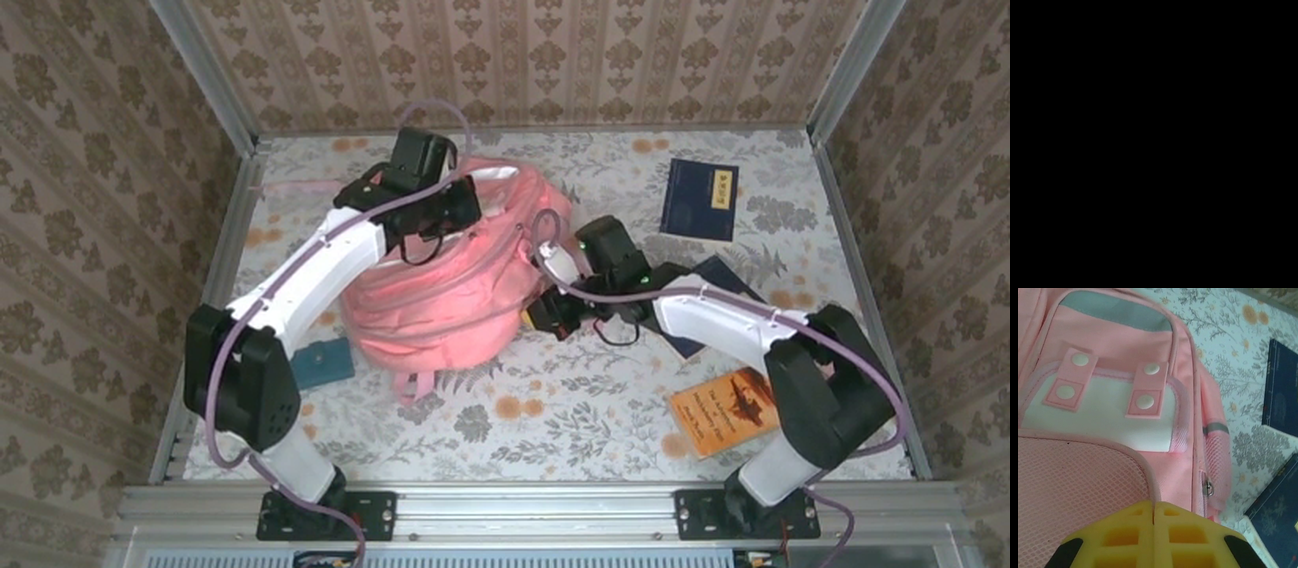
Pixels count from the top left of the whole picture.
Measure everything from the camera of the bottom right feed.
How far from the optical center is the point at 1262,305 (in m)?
0.469

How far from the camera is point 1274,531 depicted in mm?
389

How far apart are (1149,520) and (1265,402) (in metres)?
0.418

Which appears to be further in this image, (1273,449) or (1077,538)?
(1273,449)

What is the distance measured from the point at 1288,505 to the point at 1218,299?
390 millimetres

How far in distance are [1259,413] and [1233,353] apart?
118mm

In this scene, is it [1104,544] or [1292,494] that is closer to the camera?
[1104,544]

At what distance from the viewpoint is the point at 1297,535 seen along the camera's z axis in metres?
0.411

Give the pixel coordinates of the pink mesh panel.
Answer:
(1048, 481)

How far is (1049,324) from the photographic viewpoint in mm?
192

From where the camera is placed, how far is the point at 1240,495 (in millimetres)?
374

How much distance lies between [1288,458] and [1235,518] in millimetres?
177

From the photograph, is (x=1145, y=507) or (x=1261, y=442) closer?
(x=1145, y=507)

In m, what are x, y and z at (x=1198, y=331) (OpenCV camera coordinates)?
(0.066, -0.160, 0.376)

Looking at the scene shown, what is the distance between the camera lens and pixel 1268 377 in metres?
0.441

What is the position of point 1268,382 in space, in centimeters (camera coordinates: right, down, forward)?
(21.0, -8.6, 43.8)

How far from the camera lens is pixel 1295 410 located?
460 mm

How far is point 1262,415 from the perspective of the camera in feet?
1.393
